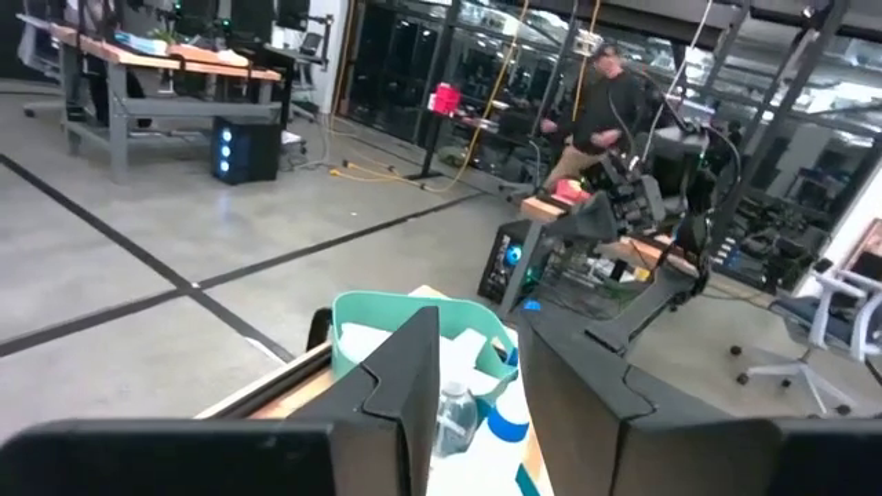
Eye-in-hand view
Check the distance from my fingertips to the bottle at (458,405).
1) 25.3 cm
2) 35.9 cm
2)
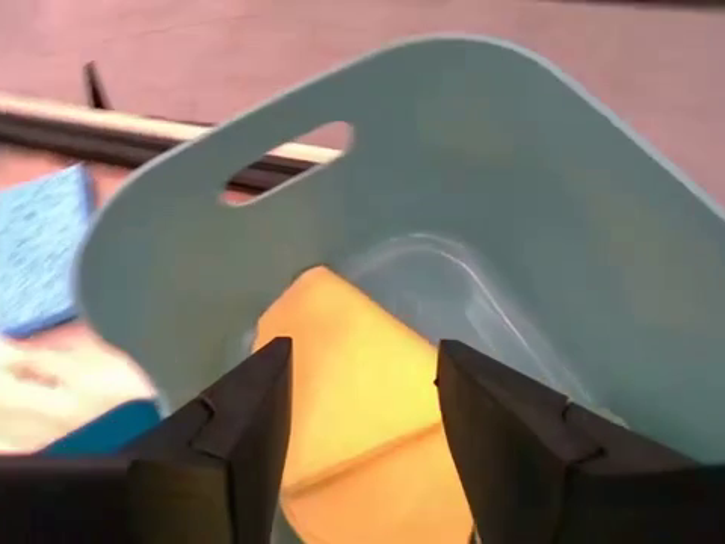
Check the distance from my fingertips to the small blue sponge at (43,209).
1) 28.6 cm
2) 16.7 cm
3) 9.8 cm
1)
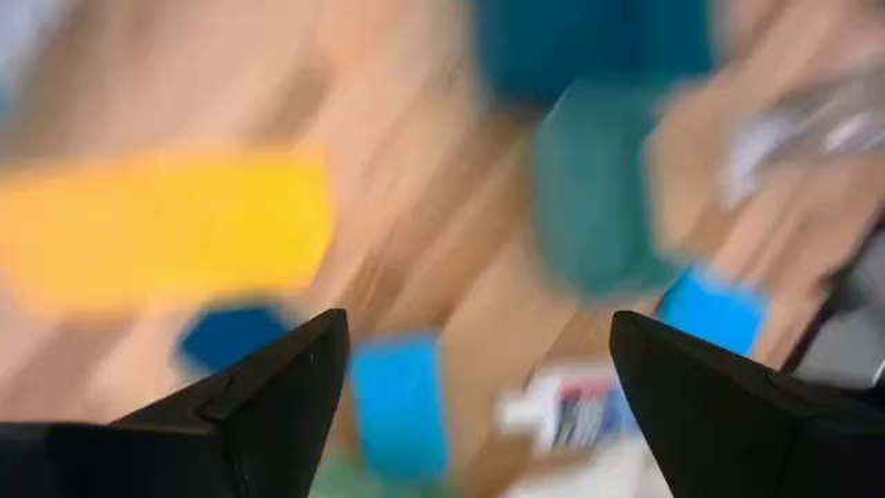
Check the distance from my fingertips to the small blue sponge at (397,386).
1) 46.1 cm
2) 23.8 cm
2)
